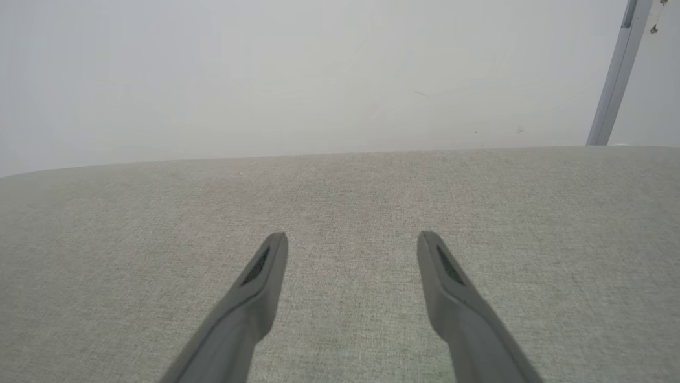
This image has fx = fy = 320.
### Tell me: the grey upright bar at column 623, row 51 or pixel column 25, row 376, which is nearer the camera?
Pixel column 25, row 376.

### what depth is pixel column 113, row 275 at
Around 23.3 cm.

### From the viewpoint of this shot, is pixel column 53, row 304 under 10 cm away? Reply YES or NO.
NO.

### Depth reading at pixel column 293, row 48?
Around 46.2 cm.

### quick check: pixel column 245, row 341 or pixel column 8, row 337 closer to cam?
Pixel column 245, row 341.

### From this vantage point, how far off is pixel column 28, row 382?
Around 17.4 cm.

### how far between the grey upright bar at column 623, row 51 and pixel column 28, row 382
Around 72.5 cm.

